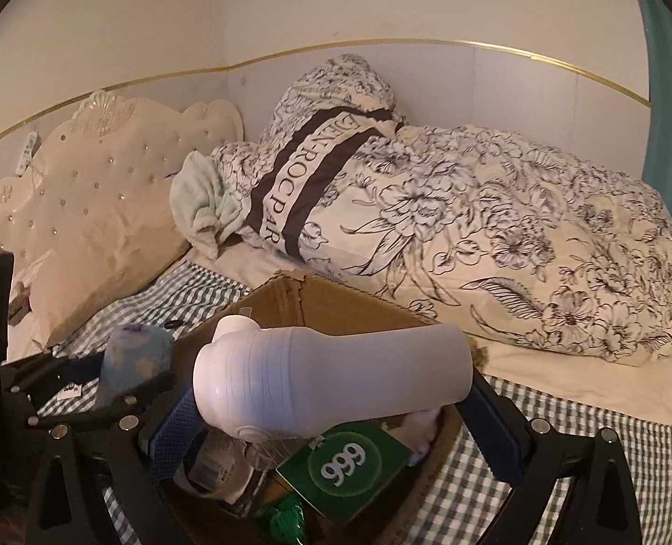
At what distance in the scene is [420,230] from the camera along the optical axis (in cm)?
40.5

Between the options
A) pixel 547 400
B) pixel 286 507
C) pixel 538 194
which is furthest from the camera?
pixel 538 194

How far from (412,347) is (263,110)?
160.9cm

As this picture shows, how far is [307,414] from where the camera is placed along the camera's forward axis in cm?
8.0

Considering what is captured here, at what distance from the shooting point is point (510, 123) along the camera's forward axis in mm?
788

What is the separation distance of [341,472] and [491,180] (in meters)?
0.480

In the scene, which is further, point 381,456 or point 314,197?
point 314,197

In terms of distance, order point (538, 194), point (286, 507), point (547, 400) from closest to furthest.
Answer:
point (286, 507), point (547, 400), point (538, 194)

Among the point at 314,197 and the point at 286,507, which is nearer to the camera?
the point at 286,507

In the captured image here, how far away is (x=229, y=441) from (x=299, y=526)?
0.317 ft

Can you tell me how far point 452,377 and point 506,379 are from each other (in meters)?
0.334

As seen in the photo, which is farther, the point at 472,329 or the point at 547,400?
the point at 472,329

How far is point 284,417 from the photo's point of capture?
0.079m

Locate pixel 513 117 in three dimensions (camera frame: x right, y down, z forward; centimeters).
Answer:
(62.9, -55.8, 76.7)

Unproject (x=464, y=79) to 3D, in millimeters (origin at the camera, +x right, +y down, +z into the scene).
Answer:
(466, -706, 794)

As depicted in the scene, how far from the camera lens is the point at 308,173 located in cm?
45.3

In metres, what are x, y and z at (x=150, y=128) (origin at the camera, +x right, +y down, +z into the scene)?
(-0.858, -0.676, 1.007)

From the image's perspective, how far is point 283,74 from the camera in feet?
3.839

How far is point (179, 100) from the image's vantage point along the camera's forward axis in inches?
45.30

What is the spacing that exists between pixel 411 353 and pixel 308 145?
0.456 meters

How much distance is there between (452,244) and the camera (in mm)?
390

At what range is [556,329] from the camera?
324mm

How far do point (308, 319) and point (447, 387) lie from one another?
26.8 centimetres
